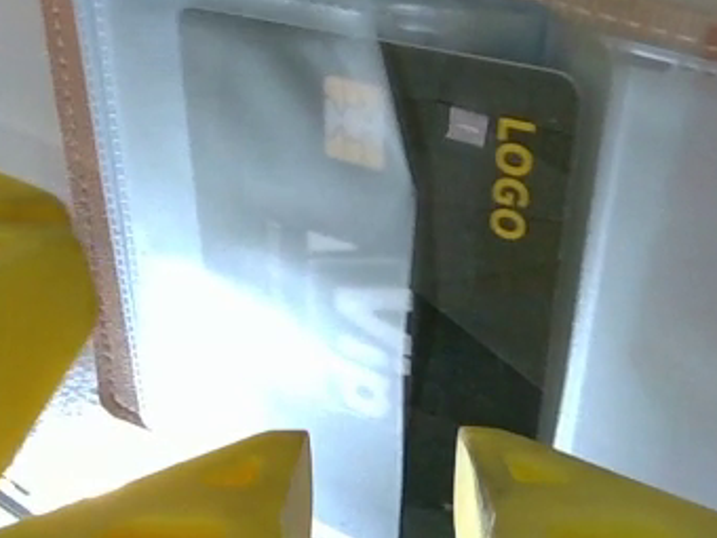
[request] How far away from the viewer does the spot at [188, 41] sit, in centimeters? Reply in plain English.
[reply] Looks like 10.6 centimeters.
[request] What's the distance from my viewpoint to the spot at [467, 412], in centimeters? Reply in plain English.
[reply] Maybe 11.2 centimeters.
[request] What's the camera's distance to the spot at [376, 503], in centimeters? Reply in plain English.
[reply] Roughly 13.1 centimeters from the viewpoint.
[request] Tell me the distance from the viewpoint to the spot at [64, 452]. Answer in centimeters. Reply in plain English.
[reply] Its depth is about 21.3 centimeters.
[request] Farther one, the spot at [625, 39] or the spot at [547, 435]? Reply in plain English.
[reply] Probably the spot at [547, 435].
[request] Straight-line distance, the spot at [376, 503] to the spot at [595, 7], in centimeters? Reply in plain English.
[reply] I get 8.0 centimeters.
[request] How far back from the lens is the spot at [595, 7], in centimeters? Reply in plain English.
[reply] 8.8 centimeters, roughly.
